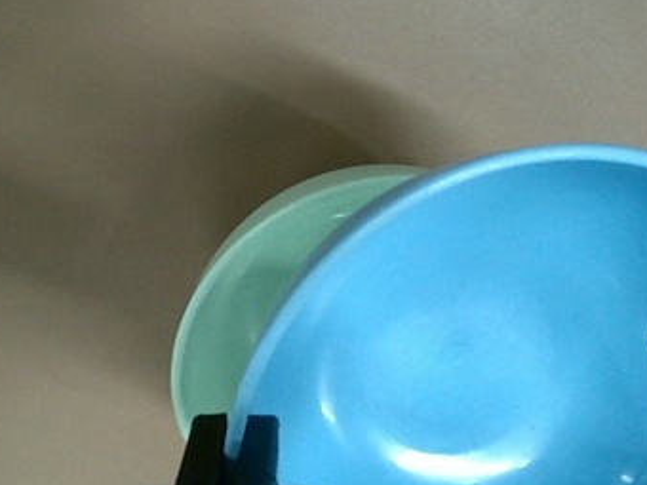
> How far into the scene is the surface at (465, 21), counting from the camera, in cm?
24.9
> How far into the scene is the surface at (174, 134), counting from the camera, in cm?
24.8
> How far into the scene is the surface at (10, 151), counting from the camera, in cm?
24.1
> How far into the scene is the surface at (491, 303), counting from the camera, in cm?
18.6
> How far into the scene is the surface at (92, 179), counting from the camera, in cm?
25.1
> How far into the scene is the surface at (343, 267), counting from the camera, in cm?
17.4
